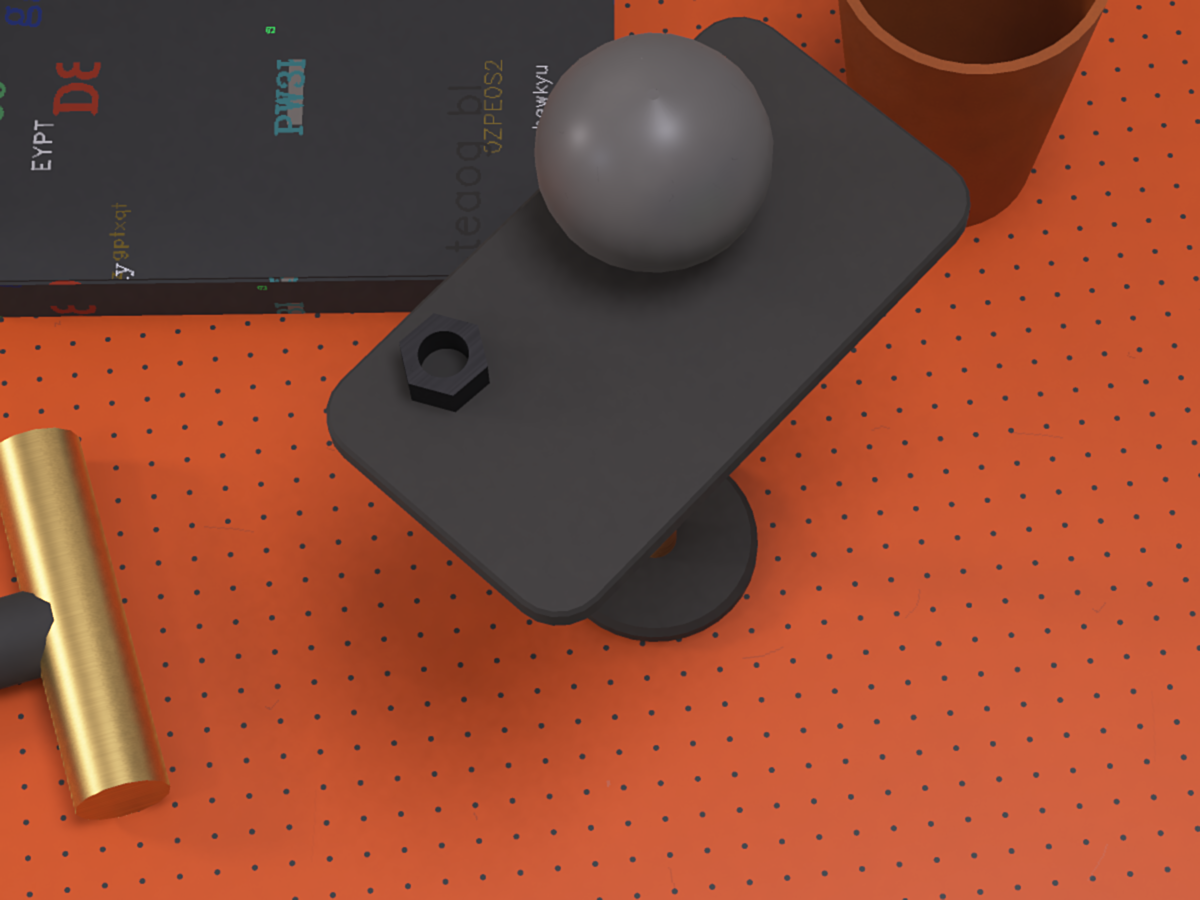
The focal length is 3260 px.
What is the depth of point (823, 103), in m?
0.81
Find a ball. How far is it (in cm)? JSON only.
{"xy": [653, 152], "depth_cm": 74.6}
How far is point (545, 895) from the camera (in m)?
0.90
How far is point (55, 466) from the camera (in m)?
0.93
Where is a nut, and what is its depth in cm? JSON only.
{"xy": [438, 339], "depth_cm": 78.2}
